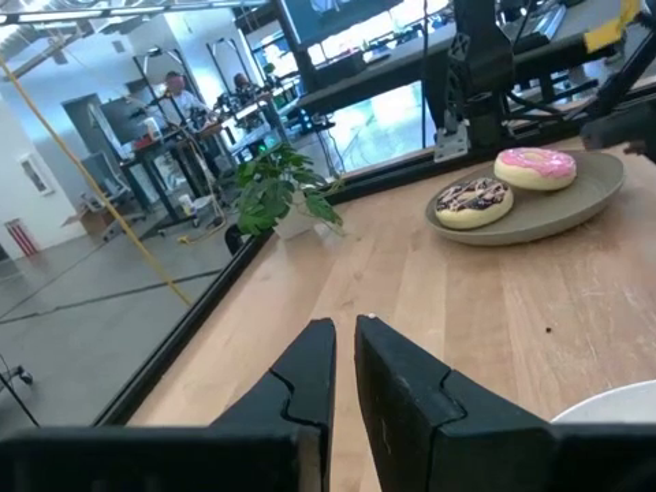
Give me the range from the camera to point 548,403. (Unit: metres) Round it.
From where the picture was taken, point 548,403 is about 0.27m away.
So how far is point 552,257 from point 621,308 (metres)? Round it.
Point 552,257 and point 621,308 sit about 0.09m from each other.
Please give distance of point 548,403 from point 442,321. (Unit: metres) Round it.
A straight line from point 548,403 to point 442,321 would be 0.12m long.
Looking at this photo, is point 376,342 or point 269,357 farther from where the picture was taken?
When point 376,342 and point 269,357 are compared by camera distance, the farther is point 269,357.
